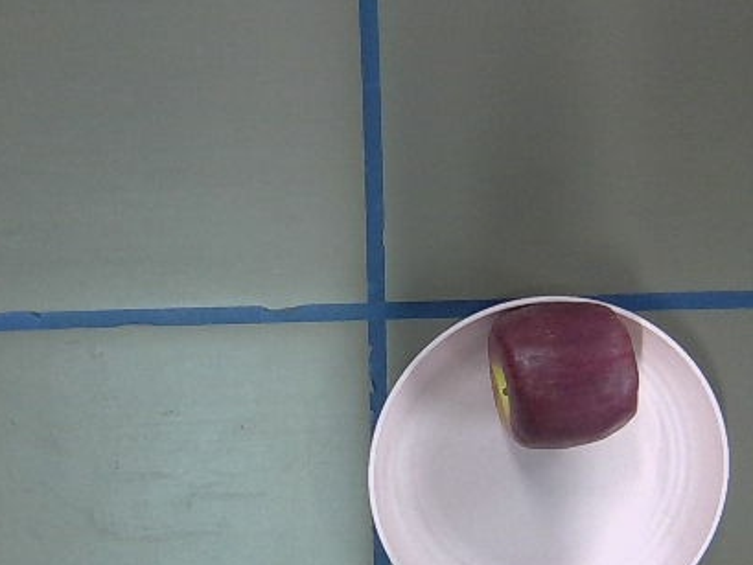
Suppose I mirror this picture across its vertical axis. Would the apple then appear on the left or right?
left
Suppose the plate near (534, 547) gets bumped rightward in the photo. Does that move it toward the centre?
no
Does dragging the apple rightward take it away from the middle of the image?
yes
